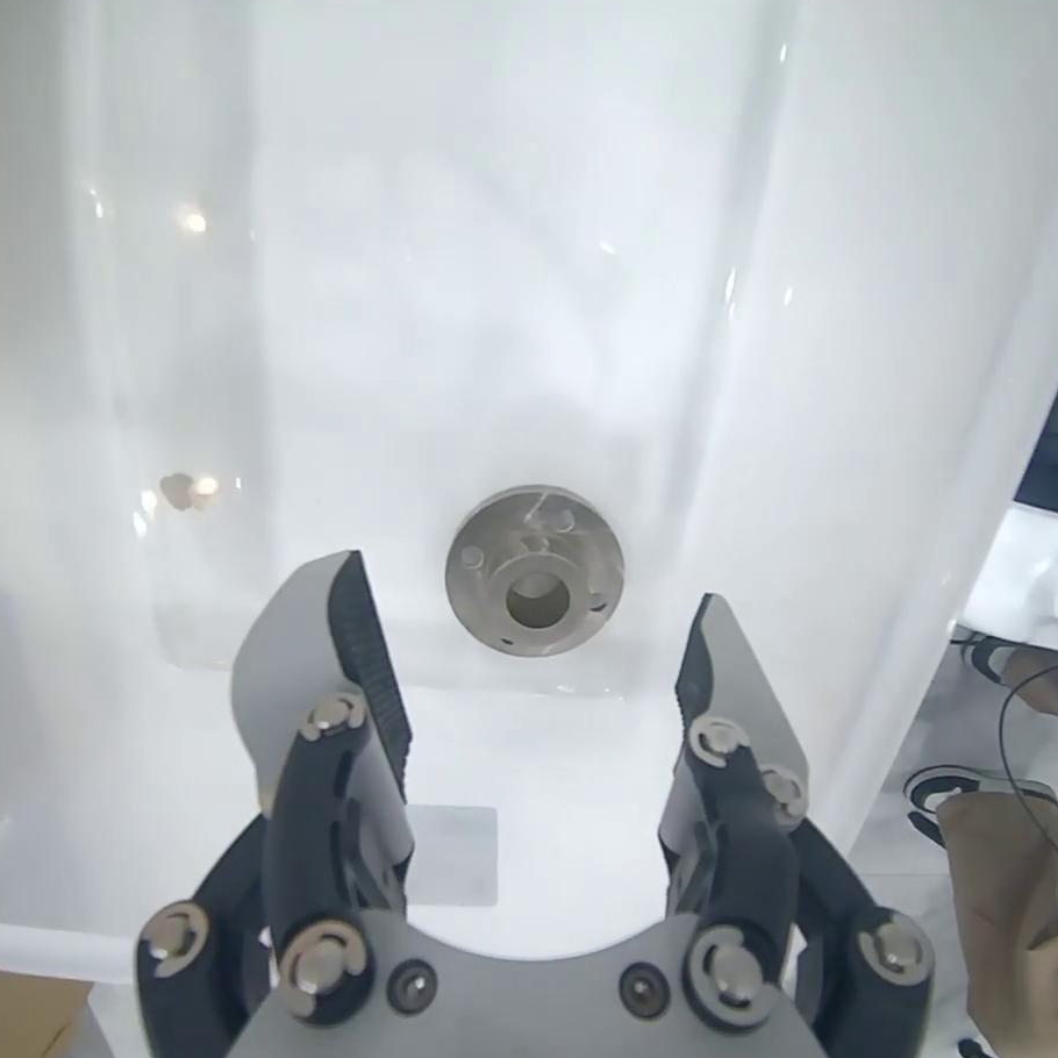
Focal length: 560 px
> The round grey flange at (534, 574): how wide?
It's about 0.050 m across.
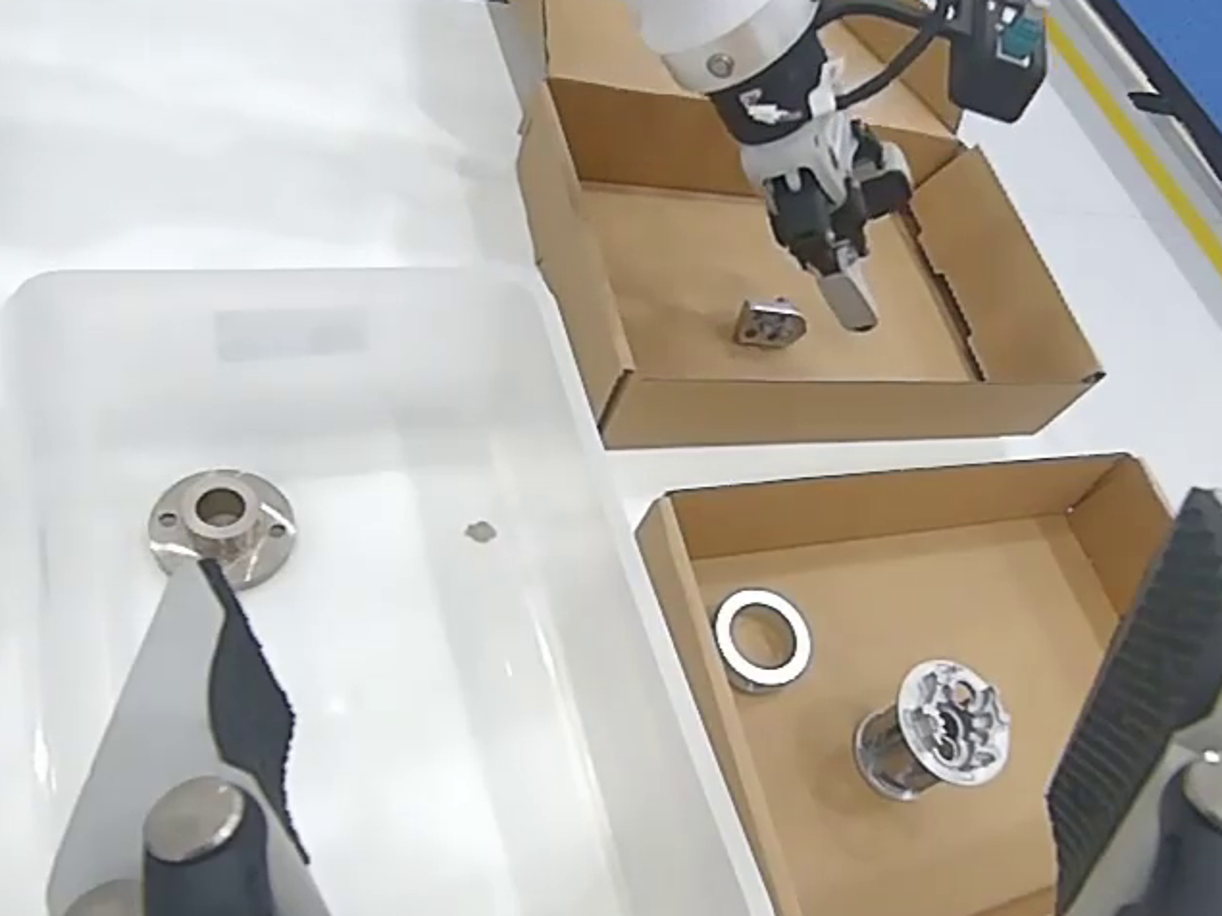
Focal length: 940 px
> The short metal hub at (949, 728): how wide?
It's about 0.067 m across.
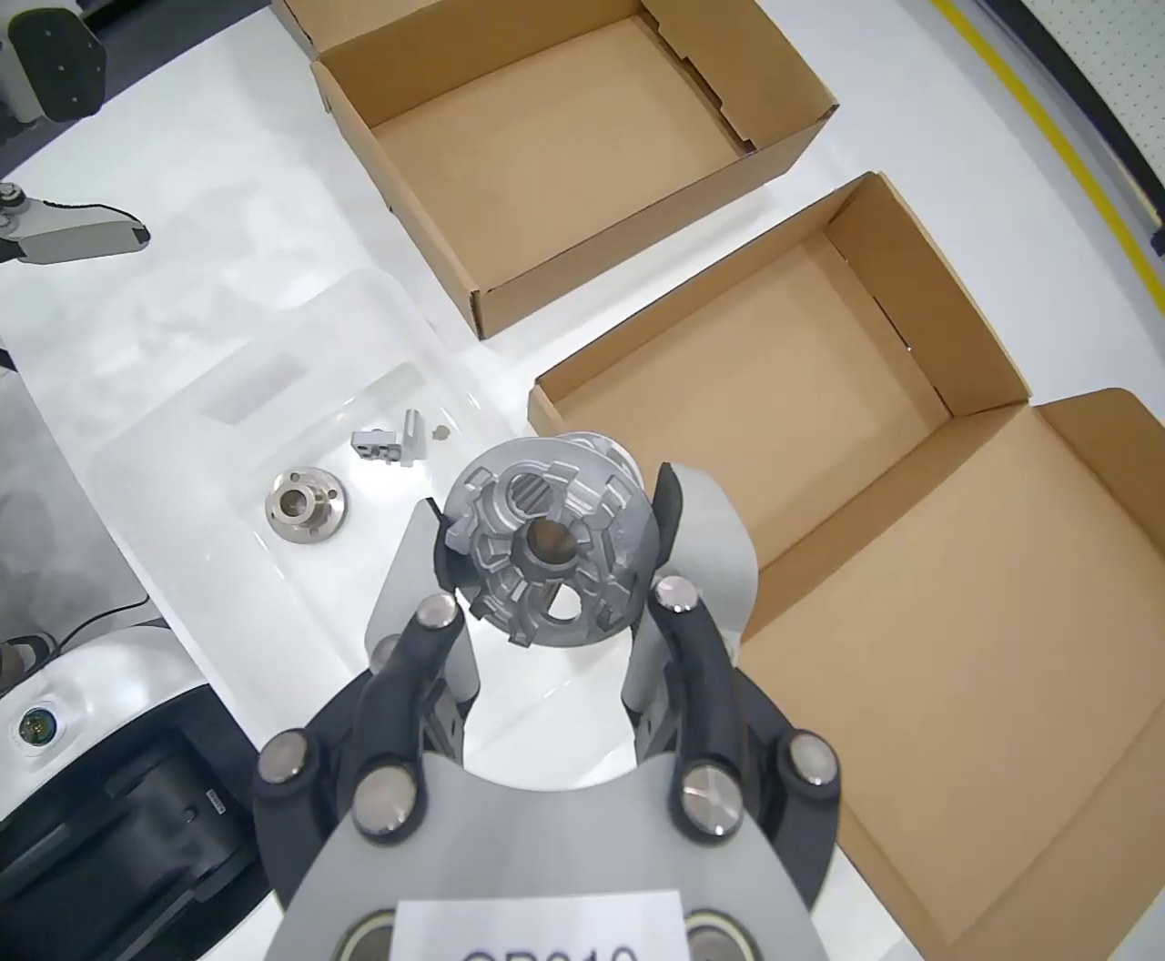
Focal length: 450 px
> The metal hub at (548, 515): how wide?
It's about 0.047 m across.
